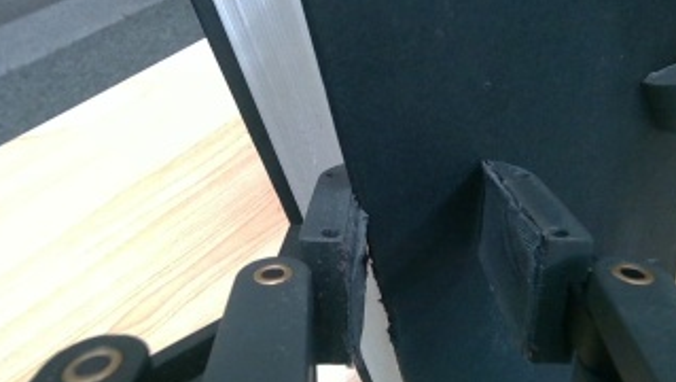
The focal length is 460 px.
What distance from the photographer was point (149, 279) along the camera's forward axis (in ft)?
0.982

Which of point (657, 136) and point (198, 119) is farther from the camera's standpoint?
point (198, 119)

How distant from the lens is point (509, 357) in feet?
0.462

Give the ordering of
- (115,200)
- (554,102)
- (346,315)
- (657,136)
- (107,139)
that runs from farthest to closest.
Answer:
(107,139) > (115,200) > (657,136) > (554,102) > (346,315)

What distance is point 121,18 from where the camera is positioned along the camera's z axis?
1361 mm

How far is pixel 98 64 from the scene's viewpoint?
1257 millimetres

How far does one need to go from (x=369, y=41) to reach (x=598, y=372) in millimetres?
62

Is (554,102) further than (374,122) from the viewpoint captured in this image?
Yes

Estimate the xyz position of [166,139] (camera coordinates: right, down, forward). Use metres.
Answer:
(-0.129, -0.040, 0.360)

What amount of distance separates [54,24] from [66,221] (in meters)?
1.297

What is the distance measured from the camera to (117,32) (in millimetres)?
1326

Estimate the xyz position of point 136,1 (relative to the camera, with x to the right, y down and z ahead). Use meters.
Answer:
(-0.599, -0.569, 1.405)

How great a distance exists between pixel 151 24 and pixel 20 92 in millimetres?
374

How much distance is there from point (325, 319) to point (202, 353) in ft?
0.061

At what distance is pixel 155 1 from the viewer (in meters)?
1.404

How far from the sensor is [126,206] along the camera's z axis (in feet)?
1.077

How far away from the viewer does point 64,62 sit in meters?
1.263

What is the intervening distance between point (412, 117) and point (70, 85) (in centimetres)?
135.0

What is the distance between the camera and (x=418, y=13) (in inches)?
3.12

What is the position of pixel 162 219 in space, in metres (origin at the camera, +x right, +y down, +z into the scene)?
(-0.118, 0.019, 0.322)

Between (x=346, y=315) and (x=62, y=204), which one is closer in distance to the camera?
(x=346, y=315)

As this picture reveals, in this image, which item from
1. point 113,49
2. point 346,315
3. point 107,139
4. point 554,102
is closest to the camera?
point 346,315

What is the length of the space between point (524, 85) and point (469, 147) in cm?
1.9
